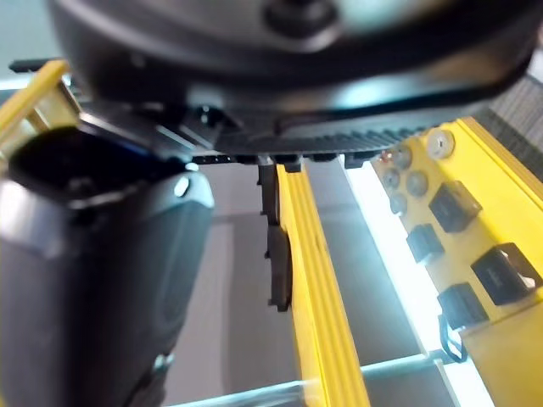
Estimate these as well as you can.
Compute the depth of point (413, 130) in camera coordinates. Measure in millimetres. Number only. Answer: 60
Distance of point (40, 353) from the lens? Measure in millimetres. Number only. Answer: 44
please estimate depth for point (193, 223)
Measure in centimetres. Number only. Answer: 6.6
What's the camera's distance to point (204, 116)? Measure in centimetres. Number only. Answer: 5.9
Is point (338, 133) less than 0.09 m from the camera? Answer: yep
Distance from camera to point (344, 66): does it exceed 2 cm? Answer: yep
